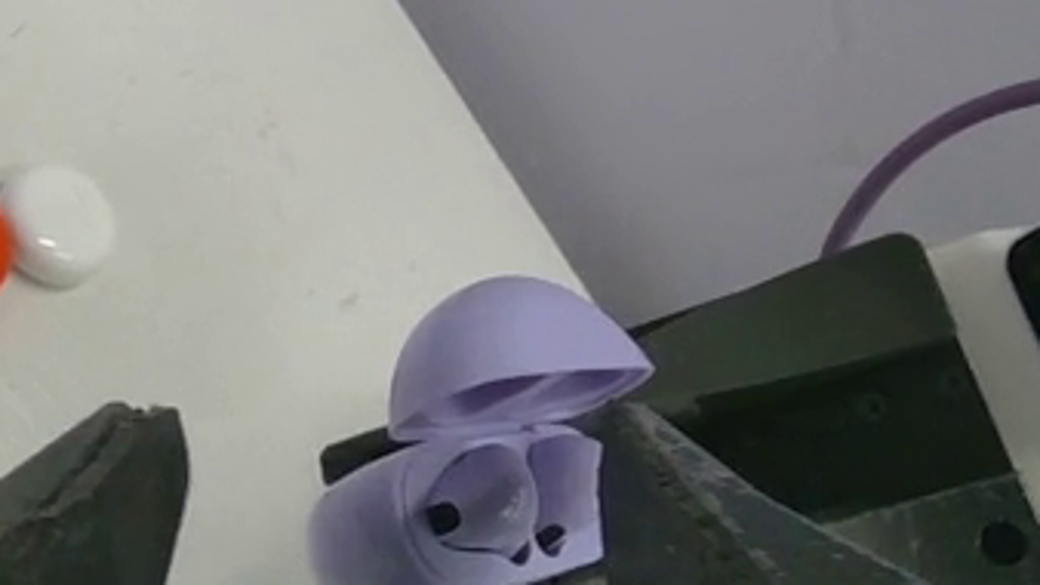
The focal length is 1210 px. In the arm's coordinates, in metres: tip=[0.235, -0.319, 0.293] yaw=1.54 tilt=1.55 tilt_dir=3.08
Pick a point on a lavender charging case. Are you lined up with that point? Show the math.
Lavender charging case: at (484, 509)
Spot straight below the gripper: (380, 429)
Gap right in the picture ≈ 0.015 m
Gap up in the picture ≈ -0.007 m
Picture right, in the arm's axes = (cos(yaw), sin(yaw)) = (cos(1.54), sin(1.54)) = (0.031, 1.000)
Picture up, in the arm's axes = (-sin(yaw), cos(yaw)) = (-1.000, 0.031)
Move = gap right · picture right + gap up · picture up = 0.015 · (0.031, 1.000) + (-0.007) · (-1.000, 0.031) = (0.007, 0.015) m
Goal = tip + move = (0.235, -0.319) + (0.007, 0.015) = (0.242, -0.304) m
Length of the move = √(0.007² + 0.015²) = 0.017 m
Lined up (within 0.02 m)? 0.017 < 0.02, so yes
